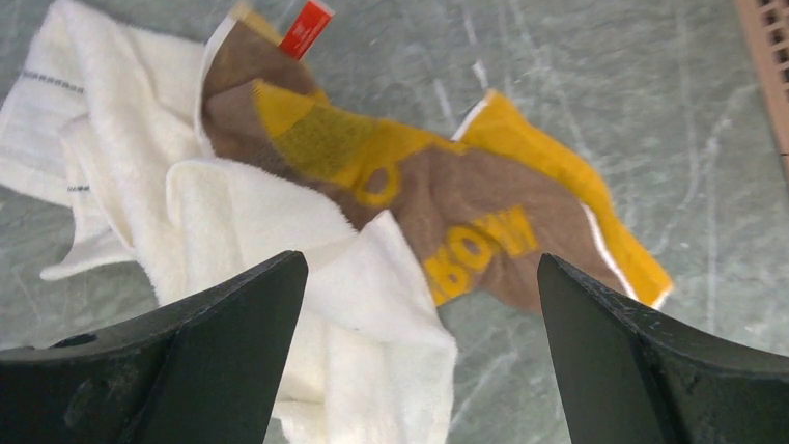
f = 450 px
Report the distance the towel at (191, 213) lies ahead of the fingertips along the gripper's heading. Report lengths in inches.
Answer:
That'd be 2.6 inches.
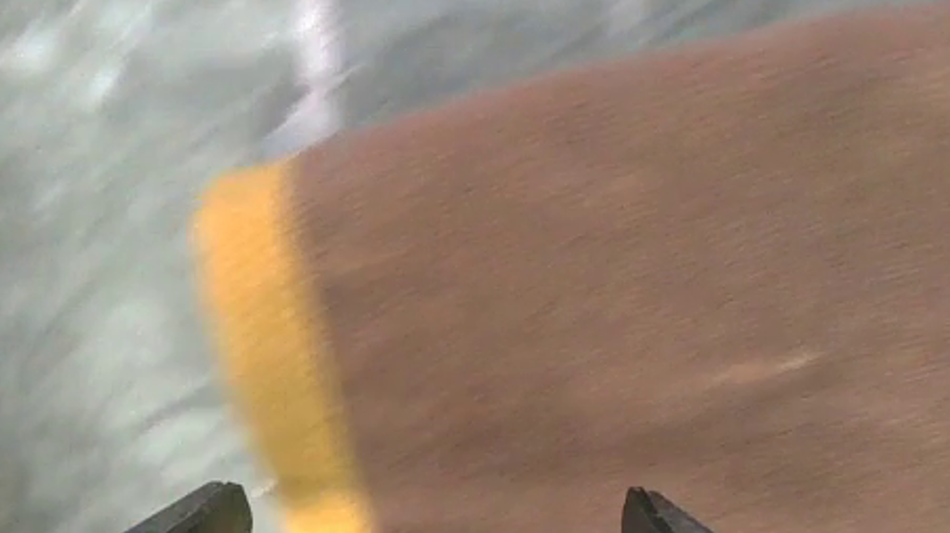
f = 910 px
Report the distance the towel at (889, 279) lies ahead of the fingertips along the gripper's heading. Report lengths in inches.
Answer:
That'd be 1.3 inches.
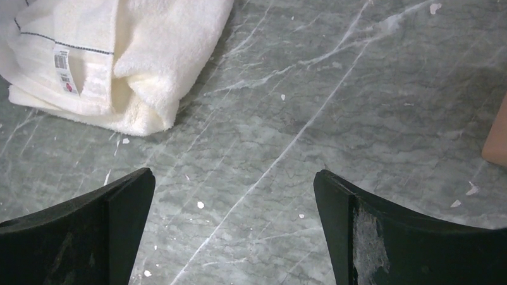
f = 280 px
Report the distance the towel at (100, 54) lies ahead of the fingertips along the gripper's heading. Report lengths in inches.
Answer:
That'd be 6.1 inches.
